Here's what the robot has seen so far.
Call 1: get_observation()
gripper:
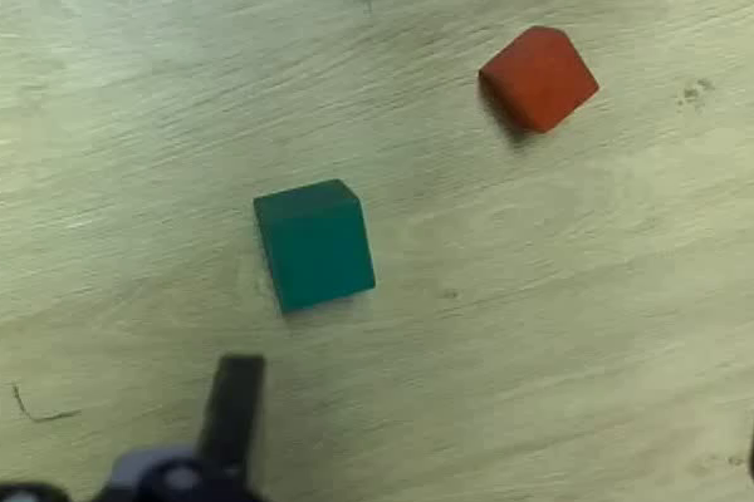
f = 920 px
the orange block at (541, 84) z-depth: 48cm.
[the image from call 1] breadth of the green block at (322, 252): 6cm.
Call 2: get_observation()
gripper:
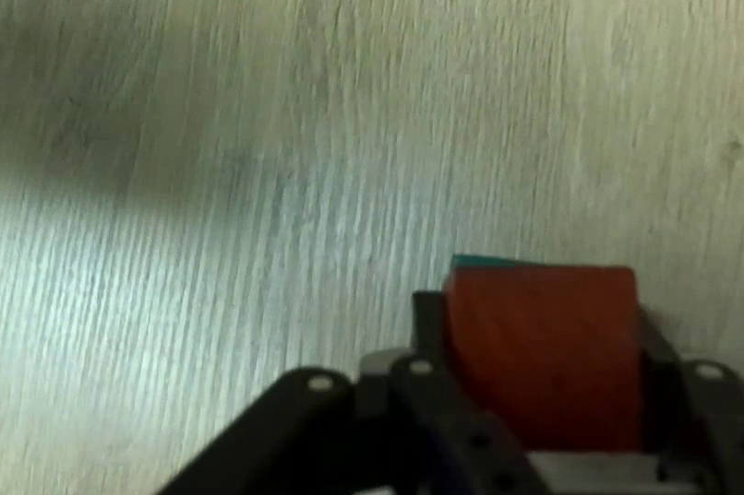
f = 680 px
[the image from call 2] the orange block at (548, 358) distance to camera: 15cm.
